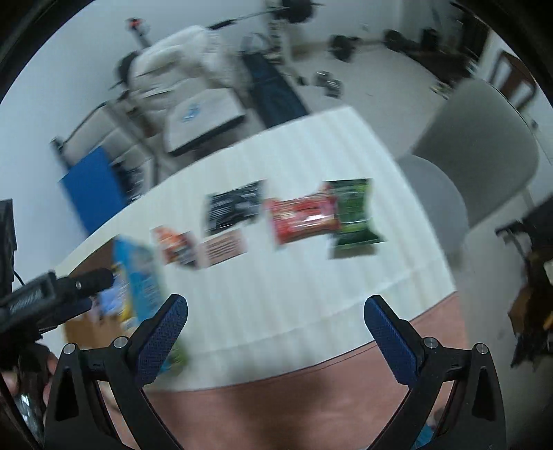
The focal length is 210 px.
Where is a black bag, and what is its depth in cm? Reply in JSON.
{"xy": [235, 205], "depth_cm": 40.0}
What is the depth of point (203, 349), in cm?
34.0
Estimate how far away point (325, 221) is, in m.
0.34
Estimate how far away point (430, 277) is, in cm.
30.5
